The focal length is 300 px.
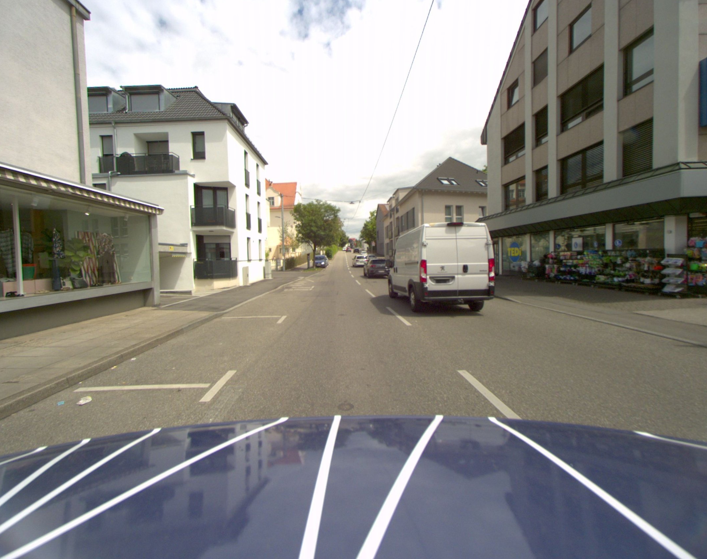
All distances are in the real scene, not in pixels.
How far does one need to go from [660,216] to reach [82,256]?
1655 centimetres

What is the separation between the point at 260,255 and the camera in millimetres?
22842

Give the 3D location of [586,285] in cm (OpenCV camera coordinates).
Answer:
(953, 20, 1293)

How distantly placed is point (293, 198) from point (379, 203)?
22.8 m

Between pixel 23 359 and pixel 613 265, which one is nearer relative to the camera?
pixel 23 359

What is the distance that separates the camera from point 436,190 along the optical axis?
30685mm

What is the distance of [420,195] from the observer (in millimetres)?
30145

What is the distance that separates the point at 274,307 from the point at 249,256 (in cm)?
1055

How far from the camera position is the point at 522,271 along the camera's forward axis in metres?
16.9

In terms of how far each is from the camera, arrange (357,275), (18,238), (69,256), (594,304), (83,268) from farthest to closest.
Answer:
(357,275), (594,304), (83,268), (69,256), (18,238)

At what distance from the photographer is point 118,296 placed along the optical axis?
796 centimetres

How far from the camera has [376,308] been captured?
10.6m

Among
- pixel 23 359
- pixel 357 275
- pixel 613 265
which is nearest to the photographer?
pixel 23 359

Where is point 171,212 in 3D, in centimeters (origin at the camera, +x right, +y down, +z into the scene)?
(-1006, -368, 1586)

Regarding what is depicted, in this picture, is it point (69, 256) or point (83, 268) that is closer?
point (69, 256)

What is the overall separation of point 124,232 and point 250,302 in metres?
5.24

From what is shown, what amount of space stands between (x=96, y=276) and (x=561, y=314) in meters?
13.4

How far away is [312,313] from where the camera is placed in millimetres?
9933

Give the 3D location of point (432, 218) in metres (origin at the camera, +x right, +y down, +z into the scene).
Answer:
(7.92, -6.21, 30.74)

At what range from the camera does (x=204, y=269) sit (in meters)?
17.6

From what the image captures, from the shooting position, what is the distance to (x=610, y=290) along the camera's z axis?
12.0m

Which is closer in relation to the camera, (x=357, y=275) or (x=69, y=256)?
(x=69, y=256)

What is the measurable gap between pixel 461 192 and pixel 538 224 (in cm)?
1801
